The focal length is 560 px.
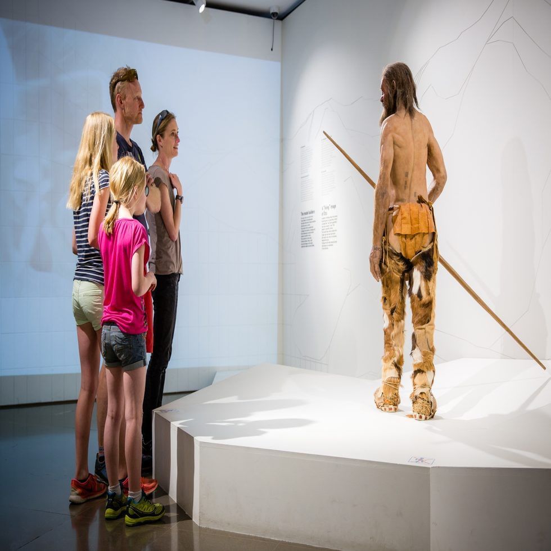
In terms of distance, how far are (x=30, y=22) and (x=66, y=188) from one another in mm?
1547

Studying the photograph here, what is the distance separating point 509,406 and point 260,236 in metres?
3.70

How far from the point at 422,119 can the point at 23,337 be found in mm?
4016

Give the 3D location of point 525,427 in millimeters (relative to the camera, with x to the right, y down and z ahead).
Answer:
(1118, 676, 2479)

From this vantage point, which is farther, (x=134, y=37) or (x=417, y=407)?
(x=134, y=37)

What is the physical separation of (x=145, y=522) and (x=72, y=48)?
4.51 metres

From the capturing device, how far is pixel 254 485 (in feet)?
7.54

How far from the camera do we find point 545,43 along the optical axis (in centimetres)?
317

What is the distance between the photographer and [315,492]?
220cm

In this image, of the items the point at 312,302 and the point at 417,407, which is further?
the point at 312,302

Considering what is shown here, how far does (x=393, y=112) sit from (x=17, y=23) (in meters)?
4.00

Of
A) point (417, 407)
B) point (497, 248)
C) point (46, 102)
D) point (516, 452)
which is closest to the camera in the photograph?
point (516, 452)

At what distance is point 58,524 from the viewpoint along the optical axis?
2.47 metres

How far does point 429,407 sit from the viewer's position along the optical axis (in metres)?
2.70

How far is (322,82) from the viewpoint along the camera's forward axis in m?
5.33

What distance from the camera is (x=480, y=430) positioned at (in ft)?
8.11

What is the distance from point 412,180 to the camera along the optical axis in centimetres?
278

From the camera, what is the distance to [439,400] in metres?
3.04

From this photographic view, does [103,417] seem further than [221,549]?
Yes

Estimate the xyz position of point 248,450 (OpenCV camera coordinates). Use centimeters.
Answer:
(-11, 73, 230)

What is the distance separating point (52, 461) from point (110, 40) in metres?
3.97

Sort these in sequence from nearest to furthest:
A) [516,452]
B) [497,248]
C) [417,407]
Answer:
1. [516,452]
2. [417,407]
3. [497,248]

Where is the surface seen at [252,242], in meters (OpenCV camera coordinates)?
(-0.25, -0.36, 6.02)
